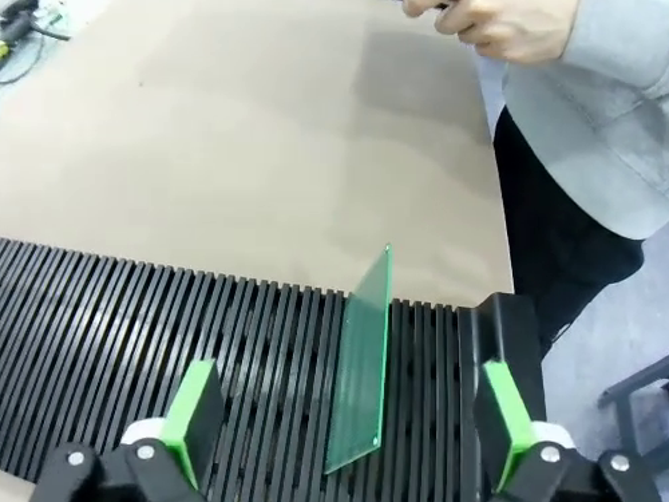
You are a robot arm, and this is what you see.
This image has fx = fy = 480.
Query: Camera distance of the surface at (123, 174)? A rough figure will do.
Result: 0.42 m
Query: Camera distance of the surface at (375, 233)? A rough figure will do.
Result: 0.40 m
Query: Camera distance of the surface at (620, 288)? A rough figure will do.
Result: 1.48 m
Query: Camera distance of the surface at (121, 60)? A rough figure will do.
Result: 0.56 m
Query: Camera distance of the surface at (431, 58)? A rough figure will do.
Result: 0.60 m
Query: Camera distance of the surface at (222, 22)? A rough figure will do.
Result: 0.63 m
